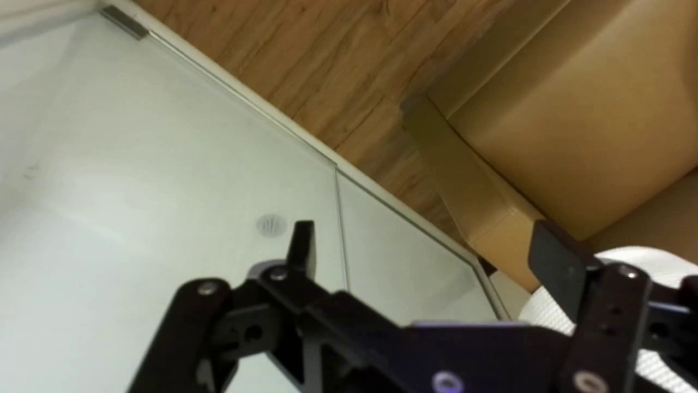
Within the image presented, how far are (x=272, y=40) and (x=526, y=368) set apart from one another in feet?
3.914

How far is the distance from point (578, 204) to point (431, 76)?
1.836 ft

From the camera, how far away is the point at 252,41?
1140 millimetres

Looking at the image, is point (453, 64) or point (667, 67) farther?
point (453, 64)

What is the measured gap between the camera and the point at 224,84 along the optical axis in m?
1.167

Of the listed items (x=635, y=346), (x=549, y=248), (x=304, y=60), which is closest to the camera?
(x=635, y=346)

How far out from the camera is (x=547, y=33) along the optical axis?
2.864 ft

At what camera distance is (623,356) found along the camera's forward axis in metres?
0.077

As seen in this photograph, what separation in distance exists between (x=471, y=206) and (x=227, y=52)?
0.839 metres

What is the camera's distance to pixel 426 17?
1.140 m

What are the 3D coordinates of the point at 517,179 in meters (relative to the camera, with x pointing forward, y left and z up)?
(0.904, -0.373, 0.040)

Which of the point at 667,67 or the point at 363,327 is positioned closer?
the point at 363,327

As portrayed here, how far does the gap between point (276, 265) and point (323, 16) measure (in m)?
1.131

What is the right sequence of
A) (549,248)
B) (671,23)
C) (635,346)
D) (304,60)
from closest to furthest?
(635,346)
(549,248)
(671,23)
(304,60)

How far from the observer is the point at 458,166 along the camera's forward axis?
0.820m

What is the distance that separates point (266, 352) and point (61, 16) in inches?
41.45

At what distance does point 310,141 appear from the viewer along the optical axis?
1292 mm

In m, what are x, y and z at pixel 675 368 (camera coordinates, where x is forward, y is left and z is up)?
(0.112, -0.091, -0.048)

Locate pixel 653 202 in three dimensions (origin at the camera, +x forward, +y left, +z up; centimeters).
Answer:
(95.0, -71.4, -1.1)

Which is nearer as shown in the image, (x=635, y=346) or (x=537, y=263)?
(x=635, y=346)

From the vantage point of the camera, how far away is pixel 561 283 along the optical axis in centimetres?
13.8

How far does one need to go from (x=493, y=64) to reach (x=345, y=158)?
560mm

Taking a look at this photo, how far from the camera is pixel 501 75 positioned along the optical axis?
92.0 cm
